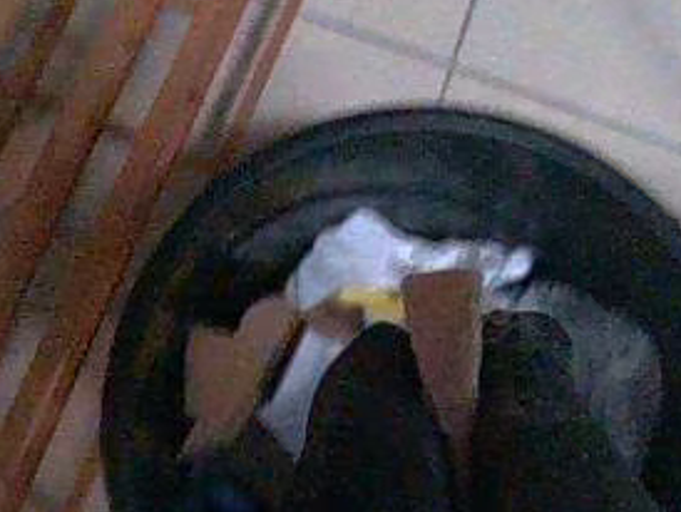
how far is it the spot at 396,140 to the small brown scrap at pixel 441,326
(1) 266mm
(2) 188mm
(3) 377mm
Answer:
(3) 377mm
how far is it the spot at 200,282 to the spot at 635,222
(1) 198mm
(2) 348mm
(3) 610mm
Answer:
(1) 198mm
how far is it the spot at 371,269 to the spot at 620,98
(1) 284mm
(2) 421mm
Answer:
(1) 284mm
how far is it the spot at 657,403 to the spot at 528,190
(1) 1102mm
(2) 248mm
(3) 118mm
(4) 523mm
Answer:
(3) 118mm
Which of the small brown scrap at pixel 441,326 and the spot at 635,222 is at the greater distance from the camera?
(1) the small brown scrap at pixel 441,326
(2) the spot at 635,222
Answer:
(2) the spot at 635,222
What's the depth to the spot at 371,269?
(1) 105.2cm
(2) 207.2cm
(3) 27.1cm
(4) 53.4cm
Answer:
(4) 53.4cm
